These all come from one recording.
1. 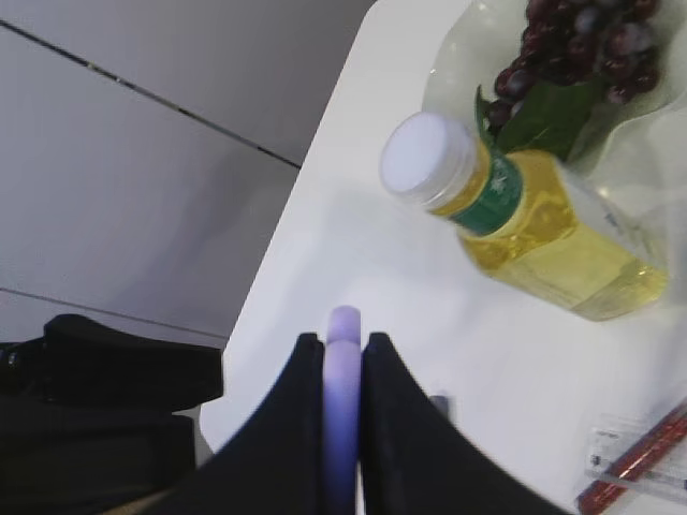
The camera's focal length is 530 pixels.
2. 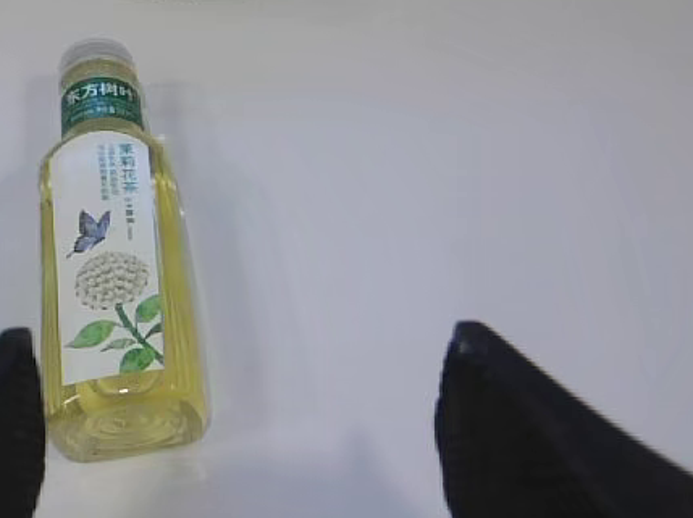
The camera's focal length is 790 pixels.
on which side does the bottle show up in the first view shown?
right
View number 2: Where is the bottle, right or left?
left
